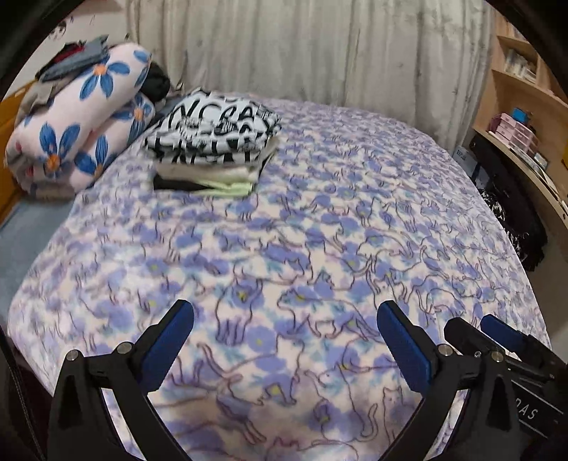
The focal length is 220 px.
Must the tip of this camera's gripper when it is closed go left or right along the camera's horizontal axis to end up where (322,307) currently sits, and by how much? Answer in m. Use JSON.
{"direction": "right", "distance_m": 0.061}

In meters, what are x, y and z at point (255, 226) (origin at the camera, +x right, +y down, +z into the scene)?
(-0.052, -0.028, 0.416)

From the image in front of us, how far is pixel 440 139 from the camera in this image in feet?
3.28

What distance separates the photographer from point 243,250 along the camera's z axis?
373mm

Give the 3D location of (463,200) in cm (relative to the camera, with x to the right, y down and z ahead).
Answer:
(65.6, -14.5, 58.0)

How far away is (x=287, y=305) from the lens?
311mm

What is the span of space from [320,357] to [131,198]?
531 millimetres

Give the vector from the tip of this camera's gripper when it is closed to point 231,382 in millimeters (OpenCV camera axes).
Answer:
(-61, 138, 89)

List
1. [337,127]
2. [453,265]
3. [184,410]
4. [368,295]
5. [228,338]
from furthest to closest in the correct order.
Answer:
[337,127] > [453,265] > [368,295] > [228,338] > [184,410]

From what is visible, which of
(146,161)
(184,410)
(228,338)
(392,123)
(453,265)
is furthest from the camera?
(392,123)

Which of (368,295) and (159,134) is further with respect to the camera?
(159,134)

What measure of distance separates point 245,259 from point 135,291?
0.20 meters

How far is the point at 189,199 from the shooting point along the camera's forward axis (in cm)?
46.0

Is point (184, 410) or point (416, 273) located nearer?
point (184, 410)

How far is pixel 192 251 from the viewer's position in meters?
0.36

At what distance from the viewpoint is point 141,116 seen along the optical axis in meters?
0.66

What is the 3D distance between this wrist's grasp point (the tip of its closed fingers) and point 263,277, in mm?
213

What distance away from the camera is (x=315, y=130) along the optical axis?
0.74 m

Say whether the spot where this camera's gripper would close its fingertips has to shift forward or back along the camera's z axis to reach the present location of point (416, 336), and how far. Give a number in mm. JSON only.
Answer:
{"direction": "back", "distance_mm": 59}

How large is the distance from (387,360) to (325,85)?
1390 mm

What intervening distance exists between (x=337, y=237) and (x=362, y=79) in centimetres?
119.1

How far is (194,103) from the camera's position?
464 mm

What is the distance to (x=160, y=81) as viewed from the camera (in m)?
0.77

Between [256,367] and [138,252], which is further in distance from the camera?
[138,252]

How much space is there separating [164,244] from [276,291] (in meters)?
0.23

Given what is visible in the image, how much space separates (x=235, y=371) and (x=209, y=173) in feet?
1.32

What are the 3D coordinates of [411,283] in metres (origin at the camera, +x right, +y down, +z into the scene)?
(0.241, 0.080, 0.353)
